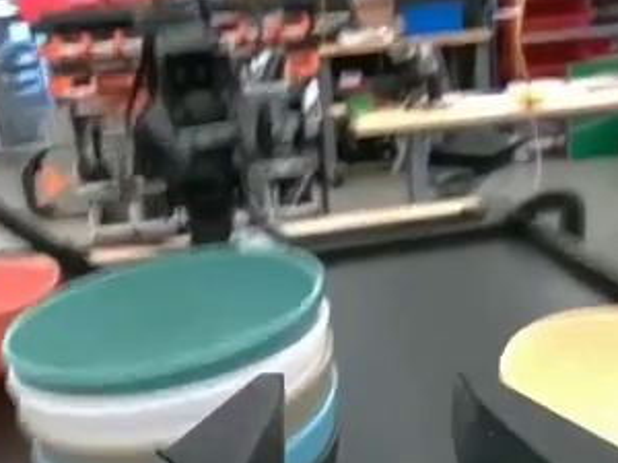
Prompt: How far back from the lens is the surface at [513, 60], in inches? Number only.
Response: 180.0

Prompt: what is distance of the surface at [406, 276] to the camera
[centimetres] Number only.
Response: 73.5

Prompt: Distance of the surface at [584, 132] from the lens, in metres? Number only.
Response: 4.837

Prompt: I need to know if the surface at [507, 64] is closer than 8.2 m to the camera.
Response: yes

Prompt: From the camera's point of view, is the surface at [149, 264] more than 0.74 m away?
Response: no

